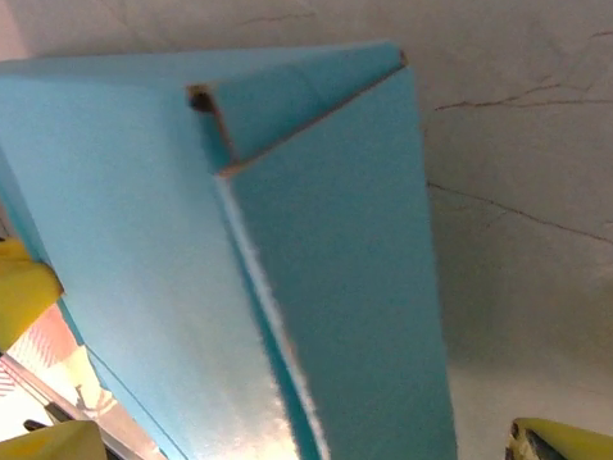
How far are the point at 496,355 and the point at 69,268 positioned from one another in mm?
143

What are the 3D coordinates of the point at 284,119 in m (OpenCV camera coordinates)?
(-0.003, -0.013, 0.061)

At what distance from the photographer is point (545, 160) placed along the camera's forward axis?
0.087m

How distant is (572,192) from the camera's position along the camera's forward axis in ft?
0.284

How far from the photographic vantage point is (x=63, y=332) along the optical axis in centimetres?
37.7

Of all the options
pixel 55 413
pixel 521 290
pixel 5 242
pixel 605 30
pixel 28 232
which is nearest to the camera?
pixel 605 30

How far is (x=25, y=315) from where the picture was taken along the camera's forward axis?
20.9 centimetres

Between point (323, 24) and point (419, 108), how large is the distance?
0.026 meters

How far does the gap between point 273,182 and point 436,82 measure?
1.90 inches

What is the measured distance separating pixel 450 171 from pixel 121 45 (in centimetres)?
11.0

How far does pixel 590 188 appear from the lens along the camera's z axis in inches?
3.32

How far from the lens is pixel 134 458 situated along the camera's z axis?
0.420 meters

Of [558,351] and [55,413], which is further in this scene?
[55,413]

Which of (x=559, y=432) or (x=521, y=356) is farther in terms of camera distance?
(x=521, y=356)

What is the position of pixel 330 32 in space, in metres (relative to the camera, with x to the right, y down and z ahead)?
(0.005, -0.040, 0.104)

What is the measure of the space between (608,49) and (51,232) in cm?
16.8

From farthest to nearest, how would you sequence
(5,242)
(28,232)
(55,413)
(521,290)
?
(55,413)
(5,242)
(28,232)
(521,290)

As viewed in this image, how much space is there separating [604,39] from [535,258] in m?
0.039

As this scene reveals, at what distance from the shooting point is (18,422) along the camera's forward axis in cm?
77.2

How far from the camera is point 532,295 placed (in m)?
0.100

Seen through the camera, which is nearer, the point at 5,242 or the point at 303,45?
the point at 303,45

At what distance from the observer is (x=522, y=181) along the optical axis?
0.091 metres

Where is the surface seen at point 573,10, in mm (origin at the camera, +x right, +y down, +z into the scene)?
(39, -32, 75)
